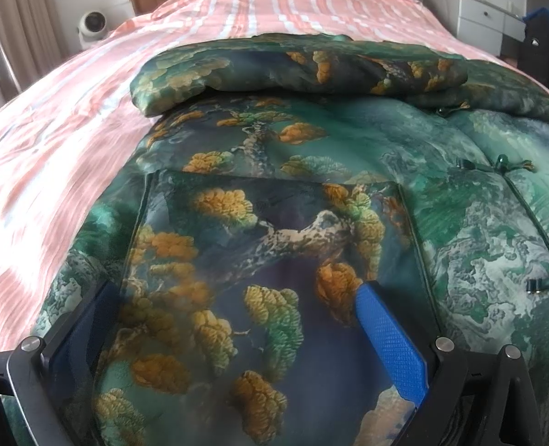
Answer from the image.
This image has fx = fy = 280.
**Question:** Need depth of the surface at column 387, row 408 from the camera. Use cm.
**Answer:** about 7.8 centimetres

**Question:** Tell me the distance from the camera to the surface at column 175, row 389. Use cm.
**Answer:** about 8.0 centimetres

**Question:** Check whether the distance from the camera to the surface at column 317, row 28 exceeds 49 centimetres. True or false?
**Answer:** true

**Question:** Which would the camera see as farther away: the surface at column 346, row 251 or the surface at column 104, row 78?
**Answer:** the surface at column 104, row 78

**Question:** Which object has the greater depth, the surface at column 231, row 285 or the surface at column 86, row 103?
**Answer:** the surface at column 86, row 103

**Question:** Find the real distance, not the image one, between the surface at column 86, row 103 and the surface at column 387, row 408. Use cm.
**Answer:** about 44.0 centimetres

